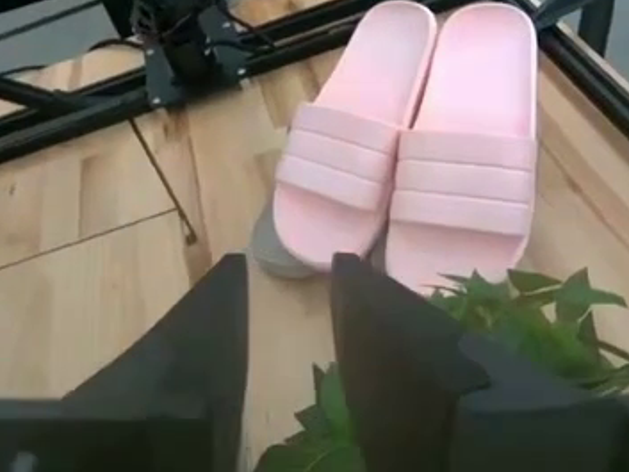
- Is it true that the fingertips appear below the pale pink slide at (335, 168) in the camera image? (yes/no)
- yes
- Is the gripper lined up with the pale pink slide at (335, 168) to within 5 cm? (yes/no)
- no
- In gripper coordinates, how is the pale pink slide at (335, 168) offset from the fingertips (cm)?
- 6.3 cm to the right / 10.0 cm down / 33.3 cm forward
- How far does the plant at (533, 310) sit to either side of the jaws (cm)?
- 13.8 cm to the right
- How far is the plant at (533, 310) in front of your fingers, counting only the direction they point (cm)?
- roughly 15.4 cm
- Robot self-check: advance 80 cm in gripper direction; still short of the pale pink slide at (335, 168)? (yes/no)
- no
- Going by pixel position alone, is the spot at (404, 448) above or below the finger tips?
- below
